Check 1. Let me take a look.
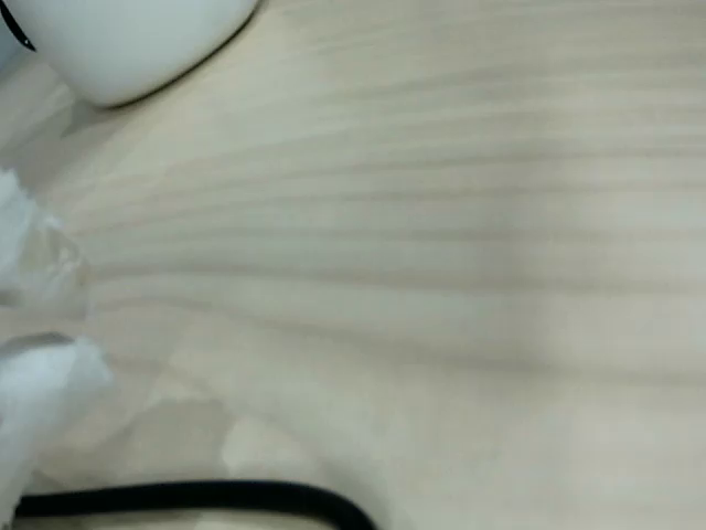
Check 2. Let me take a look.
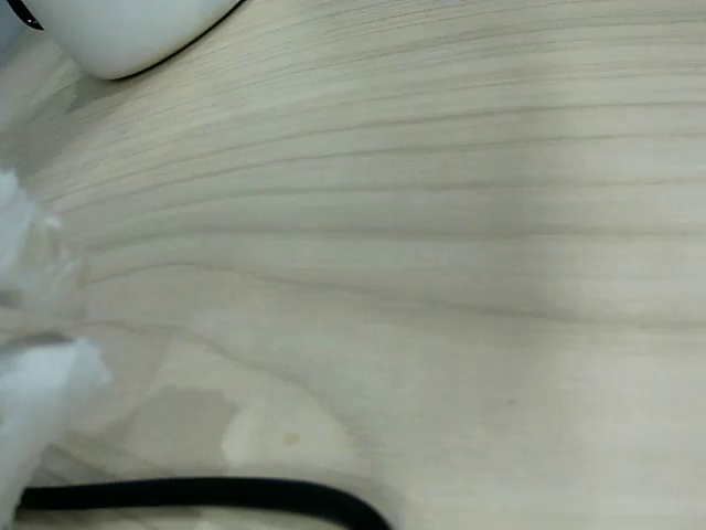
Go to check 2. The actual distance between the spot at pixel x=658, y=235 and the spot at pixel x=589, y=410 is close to 2.6 cm.
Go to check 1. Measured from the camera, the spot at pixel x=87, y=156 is 18.7 cm away.
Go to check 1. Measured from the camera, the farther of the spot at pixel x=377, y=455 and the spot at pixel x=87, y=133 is the spot at pixel x=87, y=133.
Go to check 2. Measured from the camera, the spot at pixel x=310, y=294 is 10.2 cm away.
